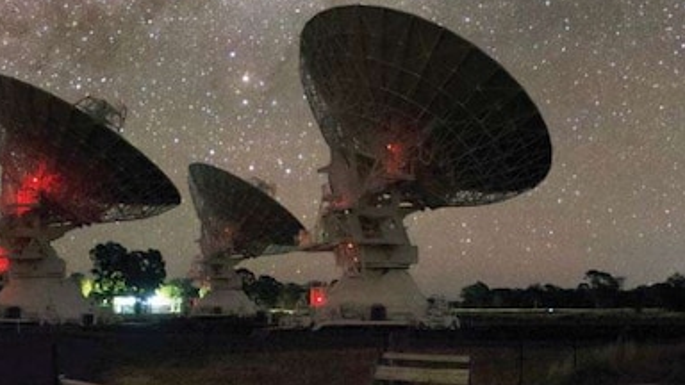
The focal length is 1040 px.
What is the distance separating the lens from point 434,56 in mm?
44795

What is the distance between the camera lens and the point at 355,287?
178ft

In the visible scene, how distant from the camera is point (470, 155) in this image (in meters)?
48.0

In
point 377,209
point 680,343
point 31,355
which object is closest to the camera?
point 31,355

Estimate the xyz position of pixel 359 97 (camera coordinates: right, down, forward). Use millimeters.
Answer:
(812, -4460, 48394)

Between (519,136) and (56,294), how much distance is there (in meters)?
30.7

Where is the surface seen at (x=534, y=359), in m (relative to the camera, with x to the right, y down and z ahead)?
(5.31, 4.61, 28.51)

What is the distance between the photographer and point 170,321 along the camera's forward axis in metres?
67.3

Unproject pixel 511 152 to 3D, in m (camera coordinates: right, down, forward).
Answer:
(7.70, -1.83, 46.97)

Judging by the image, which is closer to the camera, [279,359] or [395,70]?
[279,359]

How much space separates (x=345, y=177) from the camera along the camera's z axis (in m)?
52.6

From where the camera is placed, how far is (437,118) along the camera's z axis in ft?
153

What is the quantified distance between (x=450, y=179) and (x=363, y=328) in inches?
336

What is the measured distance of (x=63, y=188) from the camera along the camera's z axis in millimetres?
57151

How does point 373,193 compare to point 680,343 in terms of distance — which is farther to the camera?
point 373,193

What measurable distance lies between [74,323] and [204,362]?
3304 cm

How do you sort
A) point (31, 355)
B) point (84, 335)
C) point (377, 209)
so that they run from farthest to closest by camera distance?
point (377, 209) > point (84, 335) > point (31, 355)

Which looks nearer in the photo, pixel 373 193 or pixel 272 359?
pixel 272 359

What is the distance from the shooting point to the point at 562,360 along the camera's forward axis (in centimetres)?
2600

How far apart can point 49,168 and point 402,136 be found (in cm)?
2046

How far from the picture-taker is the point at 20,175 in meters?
57.8

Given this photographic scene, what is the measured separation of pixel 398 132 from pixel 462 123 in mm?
3802

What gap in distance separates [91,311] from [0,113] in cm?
1383
